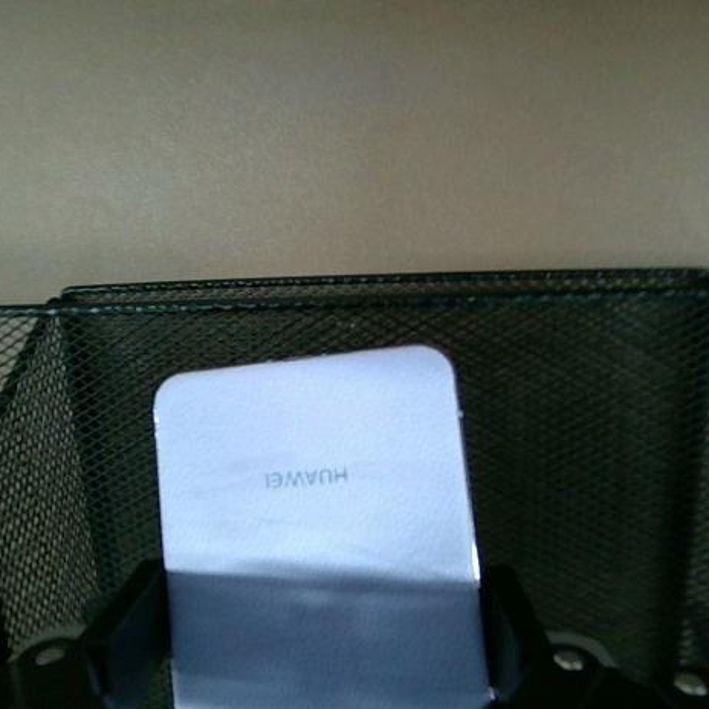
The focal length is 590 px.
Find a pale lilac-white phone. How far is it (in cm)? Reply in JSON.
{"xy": [317, 520], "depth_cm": 15.4}
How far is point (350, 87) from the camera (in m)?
0.205
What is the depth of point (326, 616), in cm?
15.0
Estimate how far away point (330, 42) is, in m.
0.202
